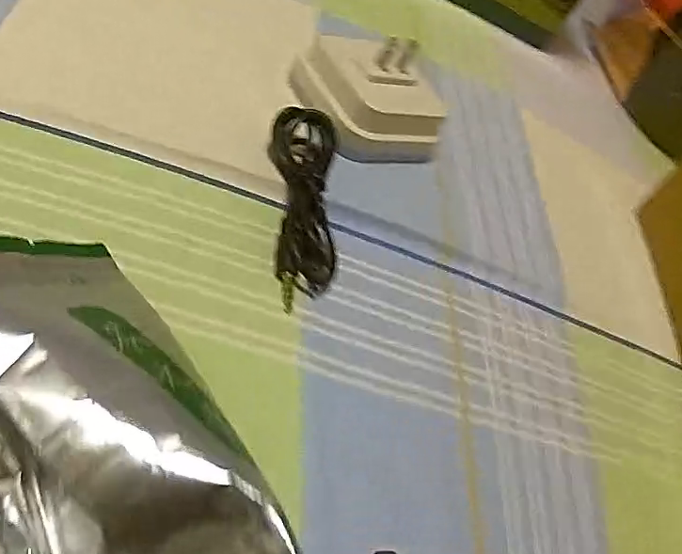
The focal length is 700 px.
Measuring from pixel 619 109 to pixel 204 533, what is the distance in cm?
55.2

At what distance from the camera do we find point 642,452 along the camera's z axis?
1.011 ft

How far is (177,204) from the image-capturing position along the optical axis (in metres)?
0.25

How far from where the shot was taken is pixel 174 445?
0.404ft

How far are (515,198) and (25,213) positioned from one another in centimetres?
25.4

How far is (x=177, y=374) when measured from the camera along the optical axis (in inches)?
5.48

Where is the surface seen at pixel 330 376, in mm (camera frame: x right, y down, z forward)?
(-3, 33, 237)

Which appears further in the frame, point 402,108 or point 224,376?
point 402,108

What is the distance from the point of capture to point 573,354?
0.32 m

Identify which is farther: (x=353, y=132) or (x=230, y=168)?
(x=353, y=132)

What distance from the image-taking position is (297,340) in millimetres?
239

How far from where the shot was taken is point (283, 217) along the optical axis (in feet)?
0.87

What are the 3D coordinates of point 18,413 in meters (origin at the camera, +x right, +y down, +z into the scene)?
(-0.060, 0.025, 0.119)

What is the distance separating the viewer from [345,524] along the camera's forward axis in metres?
0.20

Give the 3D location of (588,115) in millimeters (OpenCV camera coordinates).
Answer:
(194, -127, 512)

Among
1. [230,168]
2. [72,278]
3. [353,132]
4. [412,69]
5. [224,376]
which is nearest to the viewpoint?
[72,278]

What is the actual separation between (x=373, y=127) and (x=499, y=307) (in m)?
0.10

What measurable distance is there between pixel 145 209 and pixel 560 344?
0.20 meters

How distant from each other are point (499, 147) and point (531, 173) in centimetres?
2.4

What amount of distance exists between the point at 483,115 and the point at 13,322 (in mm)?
339

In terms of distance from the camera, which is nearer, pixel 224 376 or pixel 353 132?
pixel 224 376

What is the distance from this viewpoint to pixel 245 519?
121mm

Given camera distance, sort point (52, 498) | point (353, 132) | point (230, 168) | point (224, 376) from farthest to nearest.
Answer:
point (353, 132), point (230, 168), point (224, 376), point (52, 498)
